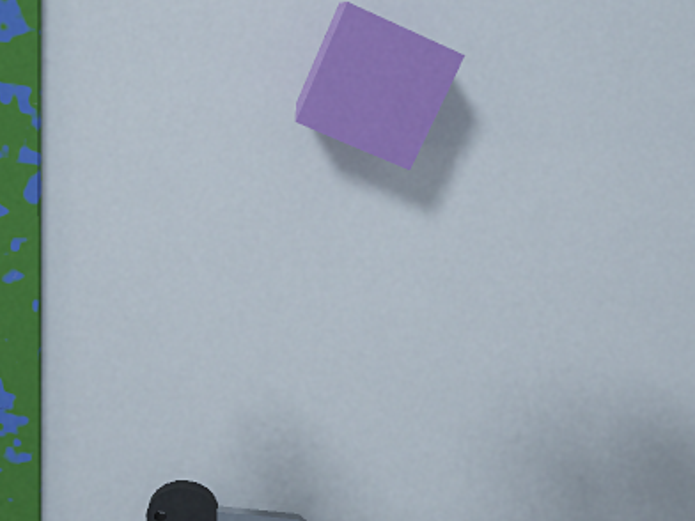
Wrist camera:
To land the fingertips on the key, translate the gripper four centimetres to the left, eleven centimetres down and ten centimetres forward.
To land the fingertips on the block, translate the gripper one centimetre to the right, three centimetres up and eight centimetres forward.
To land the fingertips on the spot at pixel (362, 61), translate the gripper one centimetre to the right, four centimetres up and eight centimetres forward.
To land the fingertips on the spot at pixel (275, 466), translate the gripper one centimetre to the left, nine centimetres down and ten centimetres forward.
